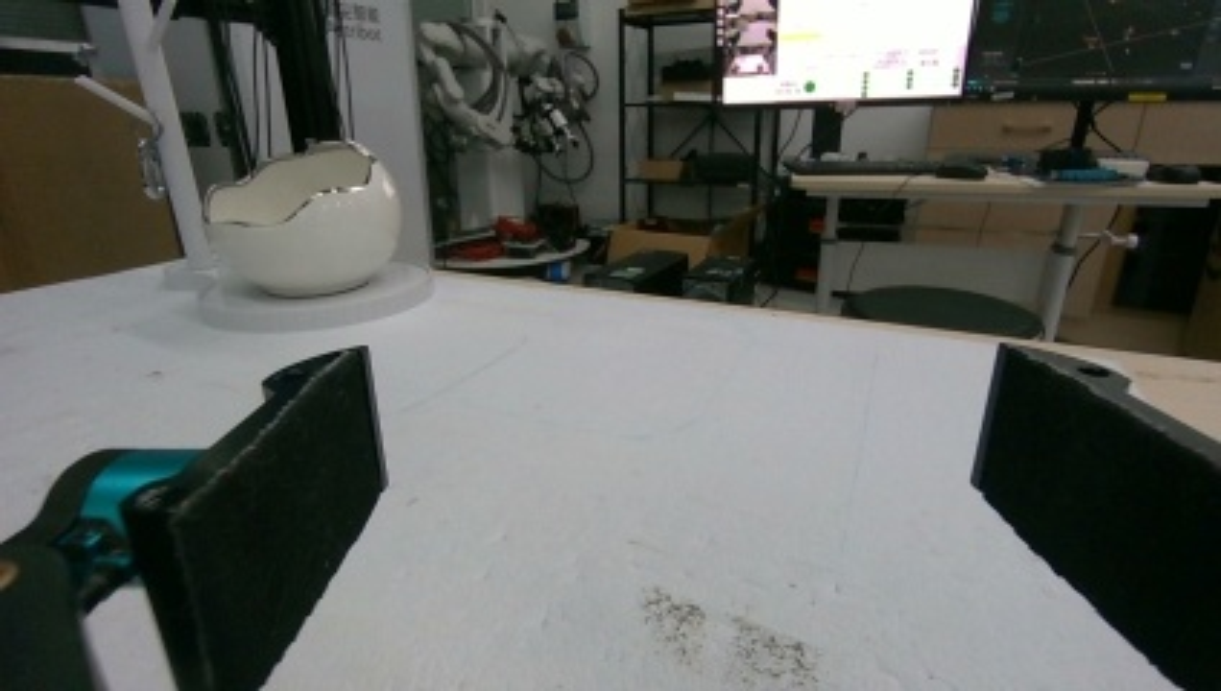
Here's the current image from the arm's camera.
Q1. Ignore everything else; how wide is the white egg-shaped bowl at pixel (303, 223)?
A1. approx. 12.7 centimeters

